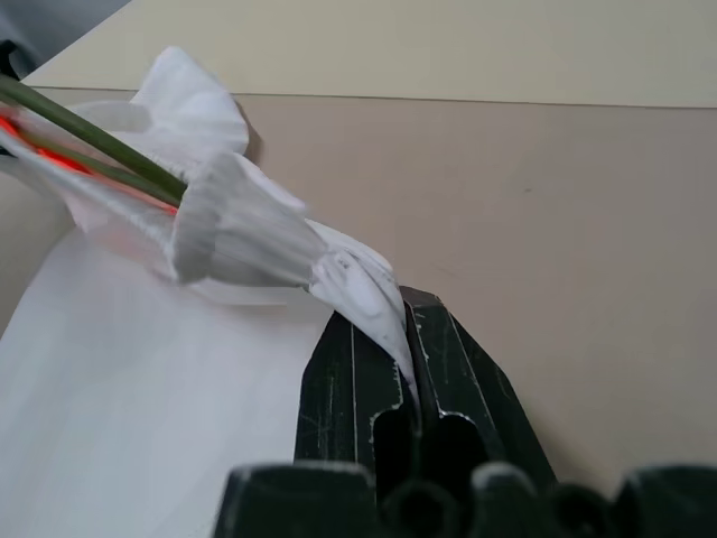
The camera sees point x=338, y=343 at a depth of 2.6 in.
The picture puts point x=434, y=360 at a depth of 2.5 in.
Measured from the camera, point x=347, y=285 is 2.8 in away.
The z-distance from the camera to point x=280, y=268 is 3.0 in.
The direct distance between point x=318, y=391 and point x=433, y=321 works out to 0.8 in.
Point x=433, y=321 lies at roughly 2.8 in from the camera.
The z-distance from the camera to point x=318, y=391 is 2.4 in.
